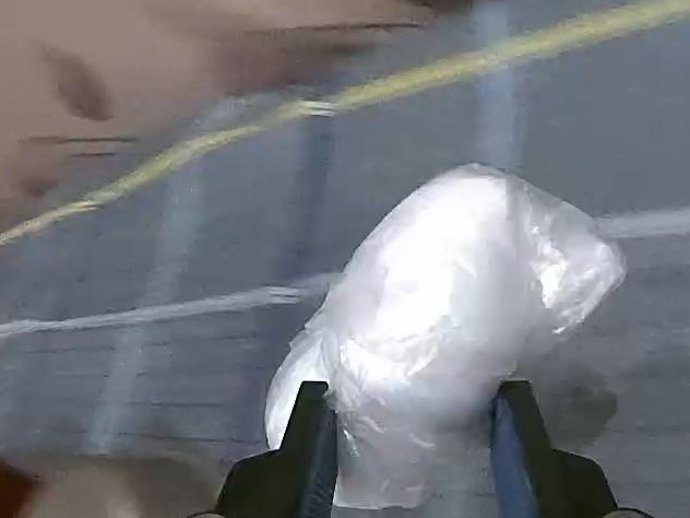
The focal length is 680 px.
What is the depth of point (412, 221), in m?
0.123
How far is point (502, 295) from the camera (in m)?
0.117
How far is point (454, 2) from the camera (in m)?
0.343
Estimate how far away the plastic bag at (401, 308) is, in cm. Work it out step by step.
True span ≈ 3.6 cm
Edge pixels: (348, 264), (496, 387)
Span in pixels = √((496 - 348)² + (387 - 264)²) = 192 px
Distance from the camera = focal length · true span / span in pixels = 680 · 3.6 / 192 = 12.8 cm
